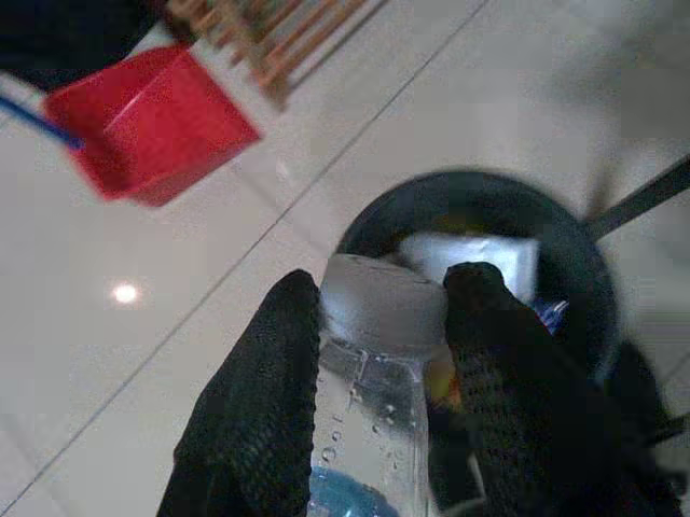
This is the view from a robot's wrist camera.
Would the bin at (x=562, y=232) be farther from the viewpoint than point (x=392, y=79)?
no
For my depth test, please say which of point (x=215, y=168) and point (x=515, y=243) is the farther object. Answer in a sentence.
Point (x=215, y=168) is the more distant one.
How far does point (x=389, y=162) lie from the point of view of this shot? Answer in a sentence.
That's 69.2 centimeters.
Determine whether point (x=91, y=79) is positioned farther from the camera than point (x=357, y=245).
yes
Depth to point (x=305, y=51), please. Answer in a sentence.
It's roughly 67.0 centimeters from the lens.
